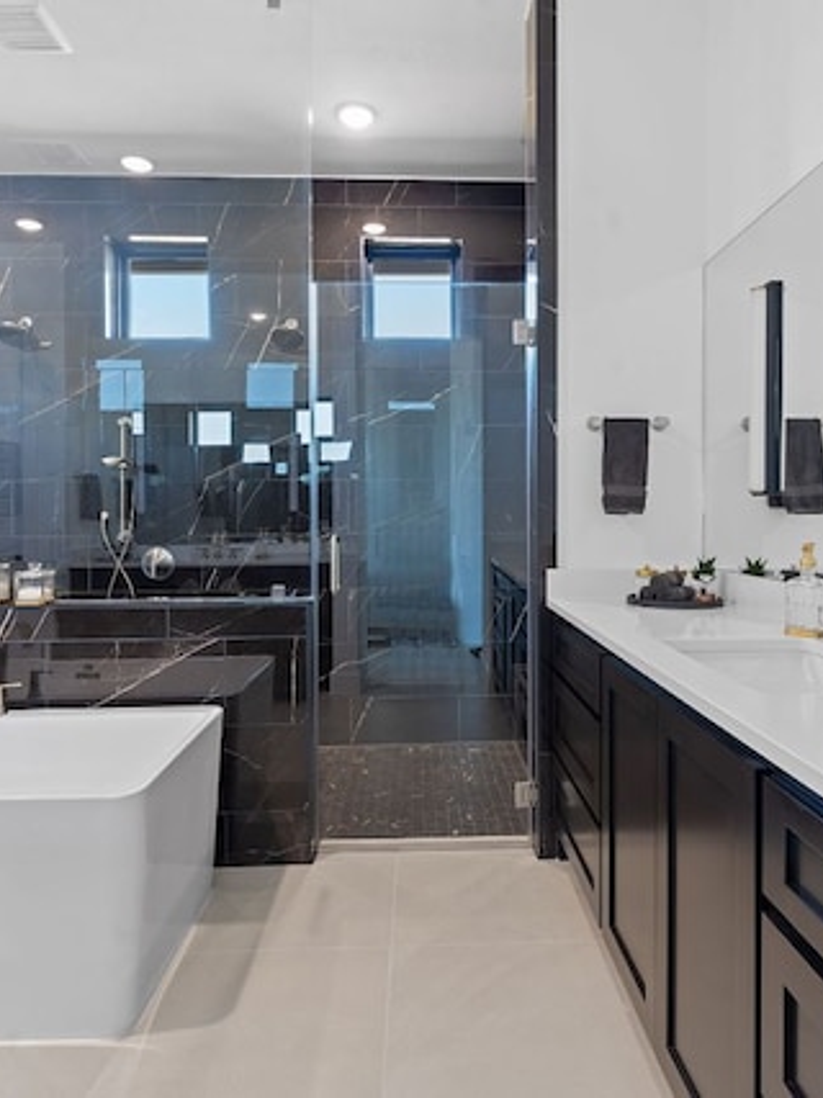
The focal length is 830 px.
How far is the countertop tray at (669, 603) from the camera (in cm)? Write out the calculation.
Endpoints: (626, 600), (723, 605)
True size ≈ 31.0 cm
Size in pixels = √((723 − 626)² + (605 − 600)²) = 97 px
Distance from the camera = focal length × true size ÷ size in pixels = 830 × 31.0 ÷ 97 = 265.3 cm
